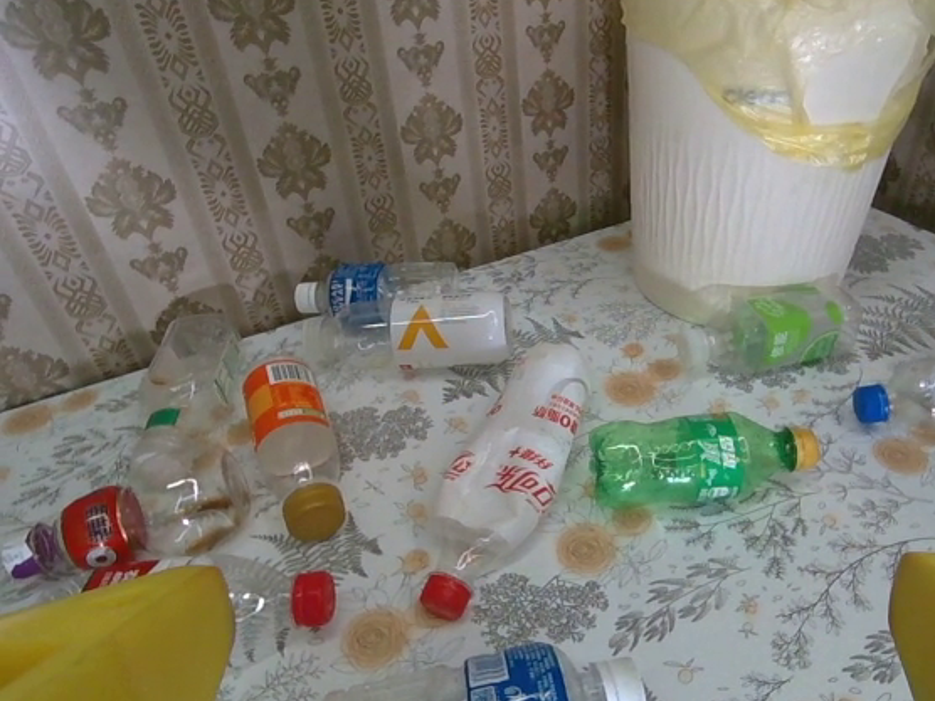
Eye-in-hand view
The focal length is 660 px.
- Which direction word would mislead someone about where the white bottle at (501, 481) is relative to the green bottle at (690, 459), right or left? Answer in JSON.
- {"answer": "right"}
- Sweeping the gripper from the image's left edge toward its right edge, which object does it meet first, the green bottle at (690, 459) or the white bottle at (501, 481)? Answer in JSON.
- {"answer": "the white bottle"}
